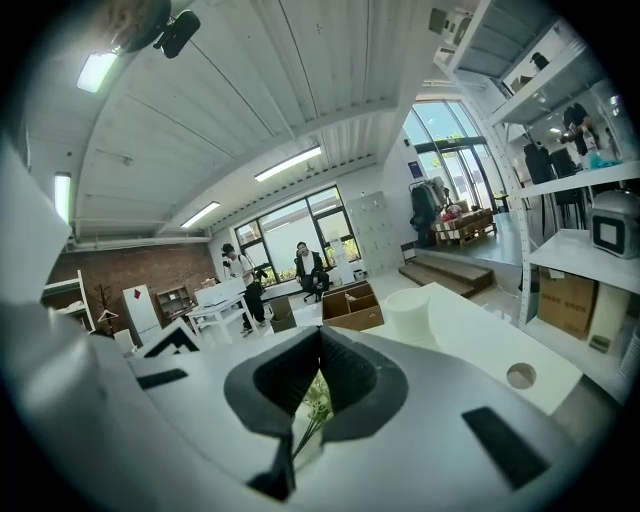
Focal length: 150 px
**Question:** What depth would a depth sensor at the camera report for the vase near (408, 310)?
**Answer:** Looks like 16 cm.

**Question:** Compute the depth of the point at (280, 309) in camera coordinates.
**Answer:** Close to 57 cm.

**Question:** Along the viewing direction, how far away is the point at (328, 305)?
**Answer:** Around 57 cm.

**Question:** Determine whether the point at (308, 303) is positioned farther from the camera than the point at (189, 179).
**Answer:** yep

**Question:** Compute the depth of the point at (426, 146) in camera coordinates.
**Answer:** 321 cm.

